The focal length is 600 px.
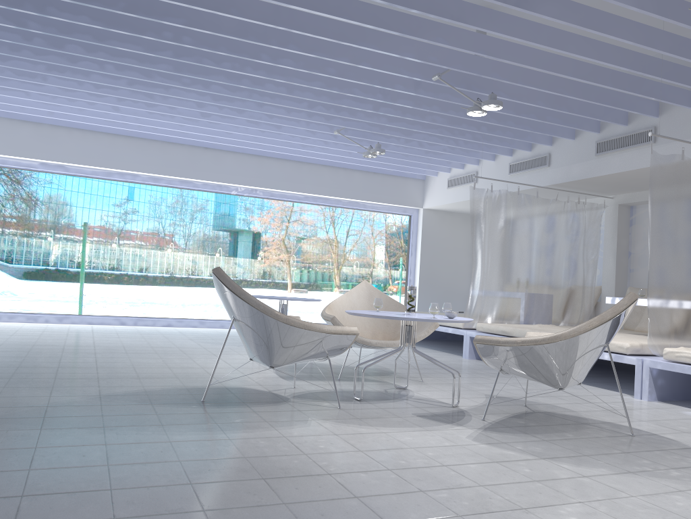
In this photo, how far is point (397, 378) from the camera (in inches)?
185

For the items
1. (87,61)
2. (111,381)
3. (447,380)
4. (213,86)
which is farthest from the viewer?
(213,86)

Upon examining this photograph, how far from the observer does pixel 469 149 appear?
771 centimetres

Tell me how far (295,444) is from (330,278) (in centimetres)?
818

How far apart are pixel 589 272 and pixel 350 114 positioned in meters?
3.44

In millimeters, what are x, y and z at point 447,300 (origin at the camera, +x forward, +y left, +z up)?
(9629, -1634, -657)

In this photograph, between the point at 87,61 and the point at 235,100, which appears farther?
the point at 235,100

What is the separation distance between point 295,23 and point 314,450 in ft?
9.78

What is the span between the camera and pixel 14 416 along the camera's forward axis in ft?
9.03

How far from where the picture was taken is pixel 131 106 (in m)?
6.40

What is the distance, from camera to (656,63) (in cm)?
463

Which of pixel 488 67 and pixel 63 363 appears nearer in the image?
pixel 63 363

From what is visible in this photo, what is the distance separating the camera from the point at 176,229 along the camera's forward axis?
9.69 meters

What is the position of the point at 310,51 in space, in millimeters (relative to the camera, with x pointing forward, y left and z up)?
(4610, 273, 1599)

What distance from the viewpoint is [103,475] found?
2.03 m

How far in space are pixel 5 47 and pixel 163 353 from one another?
2.90 metres

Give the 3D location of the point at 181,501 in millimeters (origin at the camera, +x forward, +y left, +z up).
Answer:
(1841, 504, -744)

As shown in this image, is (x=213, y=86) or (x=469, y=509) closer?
(x=469, y=509)

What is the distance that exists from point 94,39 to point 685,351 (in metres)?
4.92

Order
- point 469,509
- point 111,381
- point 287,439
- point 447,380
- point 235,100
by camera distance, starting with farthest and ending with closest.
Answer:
1. point 235,100
2. point 447,380
3. point 111,381
4. point 287,439
5. point 469,509

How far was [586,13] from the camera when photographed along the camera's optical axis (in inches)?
153

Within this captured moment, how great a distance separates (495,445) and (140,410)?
1.76 meters

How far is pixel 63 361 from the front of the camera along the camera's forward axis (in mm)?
4494
